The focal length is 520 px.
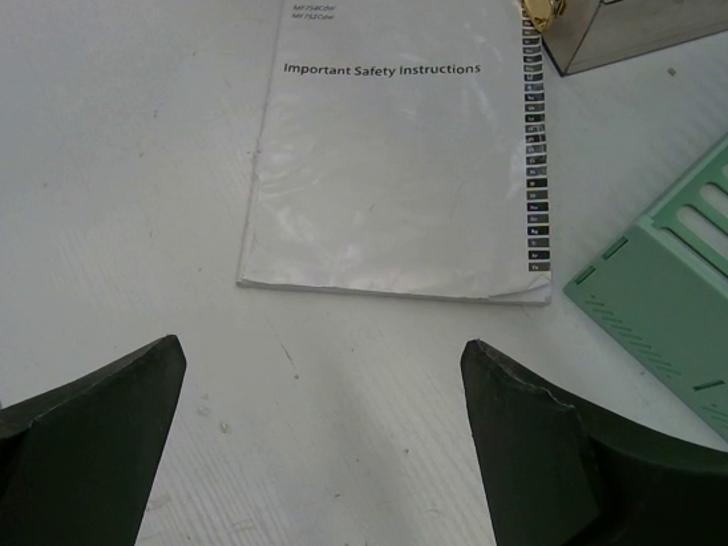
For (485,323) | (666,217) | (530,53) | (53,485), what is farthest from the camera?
(530,53)

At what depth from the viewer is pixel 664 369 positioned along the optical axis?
0.28 metres

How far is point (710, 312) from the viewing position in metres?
0.23

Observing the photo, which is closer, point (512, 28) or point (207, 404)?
point (207, 404)

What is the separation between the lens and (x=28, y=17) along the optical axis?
0.39 metres

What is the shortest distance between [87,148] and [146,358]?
0.28 metres

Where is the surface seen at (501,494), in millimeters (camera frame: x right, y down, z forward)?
(31, 50, 115)

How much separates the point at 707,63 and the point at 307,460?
37.9 cm

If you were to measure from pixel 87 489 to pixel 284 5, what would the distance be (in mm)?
380

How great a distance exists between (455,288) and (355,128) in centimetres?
12.7

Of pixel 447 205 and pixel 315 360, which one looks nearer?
pixel 315 360

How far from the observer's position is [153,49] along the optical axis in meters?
0.38

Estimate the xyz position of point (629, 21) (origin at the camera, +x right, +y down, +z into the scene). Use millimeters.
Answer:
(166, -157, 337)

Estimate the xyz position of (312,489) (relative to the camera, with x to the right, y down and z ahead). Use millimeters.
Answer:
(-27, 114, 269)

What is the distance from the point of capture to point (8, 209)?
32.9 centimetres

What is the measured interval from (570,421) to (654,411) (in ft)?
0.79

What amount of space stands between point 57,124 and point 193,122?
95 mm

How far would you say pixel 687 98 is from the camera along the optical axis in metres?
0.36

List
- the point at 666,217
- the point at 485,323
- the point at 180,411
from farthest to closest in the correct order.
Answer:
the point at 666,217
the point at 485,323
the point at 180,411

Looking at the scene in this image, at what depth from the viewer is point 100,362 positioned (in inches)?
11.54

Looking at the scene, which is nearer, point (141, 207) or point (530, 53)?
point (141, 207)

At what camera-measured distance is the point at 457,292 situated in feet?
0.98

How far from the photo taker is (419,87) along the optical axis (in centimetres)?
35.4
